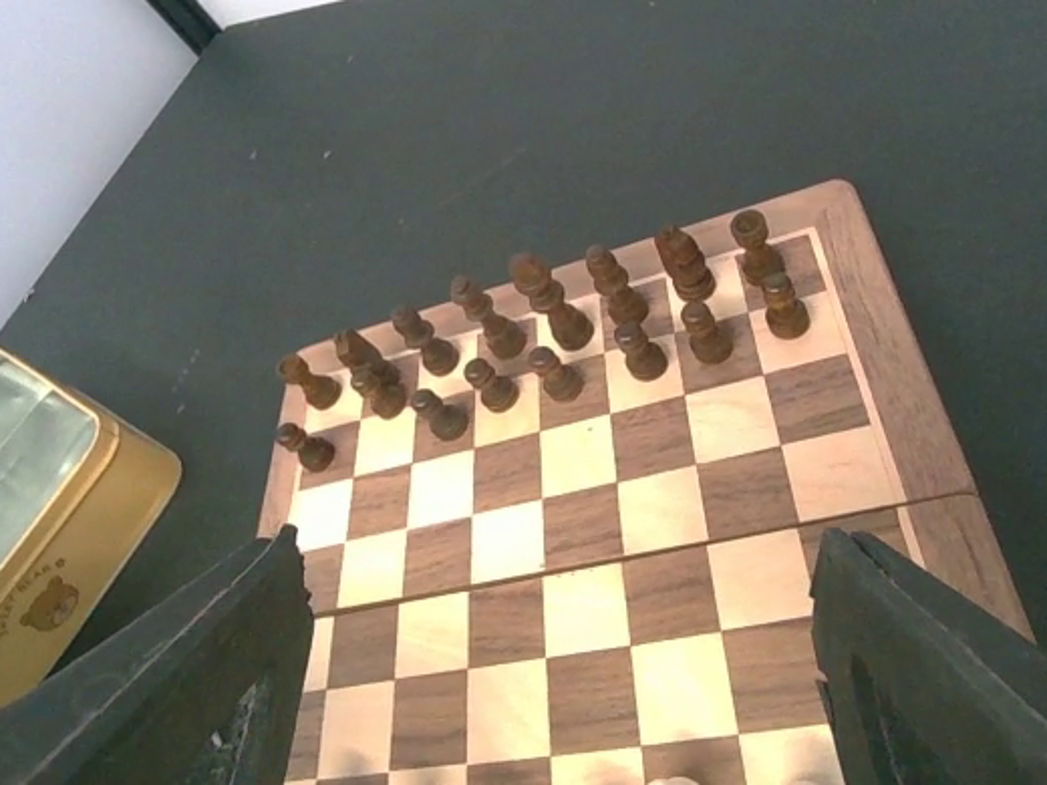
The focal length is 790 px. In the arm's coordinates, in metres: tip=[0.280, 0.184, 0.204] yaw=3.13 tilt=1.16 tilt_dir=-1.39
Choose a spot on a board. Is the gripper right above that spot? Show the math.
Board: at (669, 498)
Spot straight below the gripper: (802, 772)
Gap right in the picture ≈ -0.030 m
Gap up in the picture ≈ 0.088 m
Picture right, in the arm's axes = (cos(yaw), sin(yaw)) = (cos(3.13), sin(3.13)) = (-1.000, 0.012)
Picture up, in the arm's axes = (-sin(yaw), cos(yaw)) = (-0.012, -1.000)
Move = gap right × picture right + gap up × picture up = -0.030 × (-1.000, 0.012) + 0.088 × (-0.012, -1.000) = (0.029, -0.088) m
Target = tip + move = (0.280, 0.184) + (0.029, -0.088) = (0.309, 0.096) m
Distance to move = √(0.029² + (-0.088)²) = 0.093 m
Lined up (within 0.02 m)? 0.093 ≥ 0.02, so no
